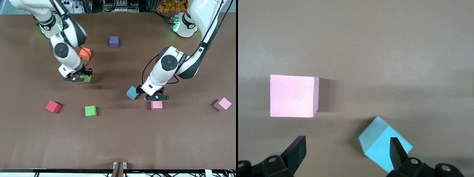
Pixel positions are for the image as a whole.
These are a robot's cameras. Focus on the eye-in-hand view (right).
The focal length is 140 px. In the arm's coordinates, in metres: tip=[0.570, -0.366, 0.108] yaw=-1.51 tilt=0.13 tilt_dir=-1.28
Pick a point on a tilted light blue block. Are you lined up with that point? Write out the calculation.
Tilted light blue block: at (380, 142)
Going straight down, the gripper lands at: (344, 119)
Gap right in the picture ≈ 0.054 m
Gap up in the picture ≈ -0.025 m
Picture right, in the arm's axes = (cos(yaw), sin(yaw)) = (cos(-1.51), sin(-1.51)) = (0.061, -0.998)
Picture up, in the arm's axes = (-sin(yaw), cos(yaw)) = (0.998, 0.061)
Move = gap right · picture right + gap up · picture up = 0.054 · (0.061, -0.998) + (-0.025) · (0.998, 0.061) = (-0.022, -0.055) m
Goal = tip + move = (0.570, -0.366) + (-0.022, -0.055) = (0.548, -0.421) m
Distance to move = √((-0.022)² + (-0.055)²) = 0.059 m
Lined up (within 0.02 m)? 0.059 ≥ 0.02, so no
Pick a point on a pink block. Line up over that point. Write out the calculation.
Pink block: at (293, 96)
Going straight down, the gripper lands at: (344, 119)
Gap right in the picture ≈ -0.073 m
Gap up in the picture ≈ 0.053 m
Picture right, in the arm's axes = (cos(yaw), sin(yaw)) = (cos(-1.51), sin(-1.51)) = (0.061, -0.998)
Picture up, in the arm's axes = (-sin(yaw), cos(yaw)) = (0.998, 0.061)
Move = gap right · picture right + gap up · picture up = -0.073 · (0.061, -0.998) + 0.053 · (0.998, 0.061) = (0.048, 0.076) m
Goal = tip + move = (0.570, -0.366) + (0.048, 0.076) = (0.618, -0.290) m
Distance to move = √(0.048² + 0.076²) = 0.090 m
Already lined up (within 0.02 m)? 0.090 ≥ 0.02, so no
